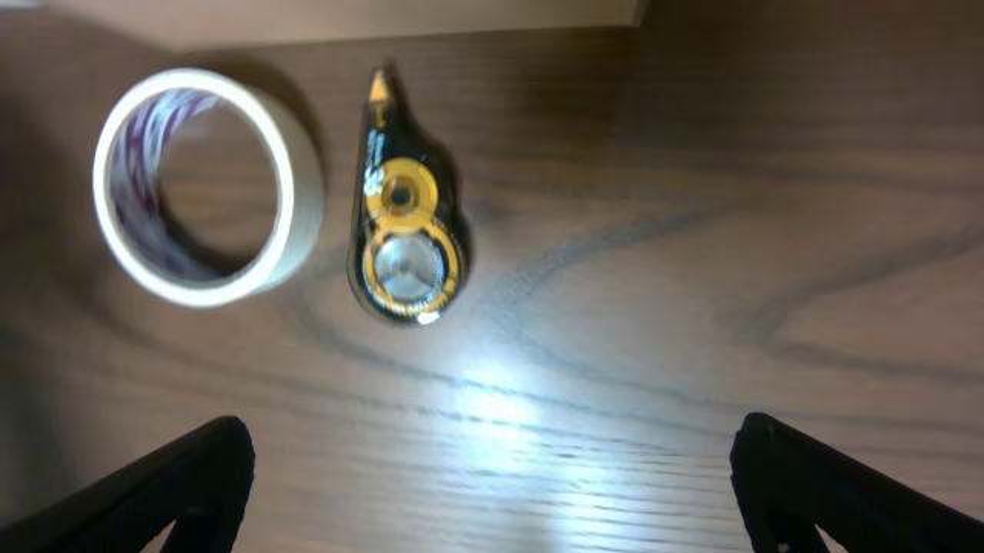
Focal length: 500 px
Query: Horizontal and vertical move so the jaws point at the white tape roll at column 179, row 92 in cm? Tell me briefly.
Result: Shift 12.2 cm left and 5.5 cm up.
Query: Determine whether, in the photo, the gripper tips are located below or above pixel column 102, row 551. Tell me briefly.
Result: In the photo, the gripper tips are above pixel column 102, row 551.
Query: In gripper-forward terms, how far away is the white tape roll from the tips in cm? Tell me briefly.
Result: Something like 13.4 cm.
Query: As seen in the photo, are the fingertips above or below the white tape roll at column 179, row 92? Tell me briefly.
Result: In the photo, the fingertips are below the white tape roll at column 179, row 92.
